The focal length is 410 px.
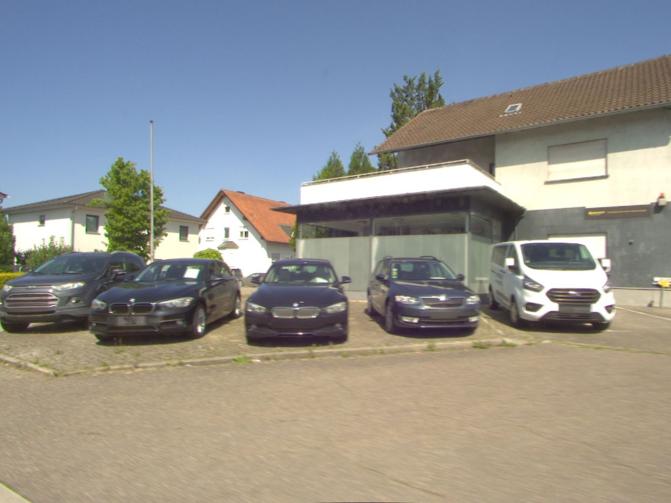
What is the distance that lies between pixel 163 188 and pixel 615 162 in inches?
691

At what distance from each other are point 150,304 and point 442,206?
9.67m

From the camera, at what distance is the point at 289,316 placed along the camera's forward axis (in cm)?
673

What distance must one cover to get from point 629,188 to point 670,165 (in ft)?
4.35

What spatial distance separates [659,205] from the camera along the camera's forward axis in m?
13.1

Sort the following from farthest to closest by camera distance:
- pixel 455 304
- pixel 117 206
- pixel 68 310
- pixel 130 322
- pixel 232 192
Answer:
pixel 232 192
pixel 117 206
pixel 68 310
pixel 455 304
pixel 130 322

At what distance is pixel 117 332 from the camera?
6.80 meters

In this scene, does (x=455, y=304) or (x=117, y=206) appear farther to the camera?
(x=117, y=206)

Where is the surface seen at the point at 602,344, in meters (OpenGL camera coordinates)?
(4.86, -1.63, -7.17)

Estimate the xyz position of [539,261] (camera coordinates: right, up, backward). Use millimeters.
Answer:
(5122, -245, -10009)

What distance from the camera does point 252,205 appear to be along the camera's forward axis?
48.8 meters

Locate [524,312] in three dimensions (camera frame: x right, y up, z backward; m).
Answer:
(4.01, -1.25, -8.49)

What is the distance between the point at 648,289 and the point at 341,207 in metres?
11.1

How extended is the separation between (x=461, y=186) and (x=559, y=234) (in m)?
4.70

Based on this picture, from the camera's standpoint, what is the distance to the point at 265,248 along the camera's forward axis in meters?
44.5

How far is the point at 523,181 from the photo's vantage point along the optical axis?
52.0 ft

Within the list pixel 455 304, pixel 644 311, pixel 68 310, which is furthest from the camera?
pixel 644 311

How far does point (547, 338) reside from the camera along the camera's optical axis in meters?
7.77

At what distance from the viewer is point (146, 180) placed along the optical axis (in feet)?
56.5

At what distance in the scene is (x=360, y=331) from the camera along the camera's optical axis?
27.4 ft

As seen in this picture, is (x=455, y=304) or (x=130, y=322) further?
(x=455, y=304)

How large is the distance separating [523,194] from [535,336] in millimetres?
9296

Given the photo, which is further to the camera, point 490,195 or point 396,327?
point 490,195
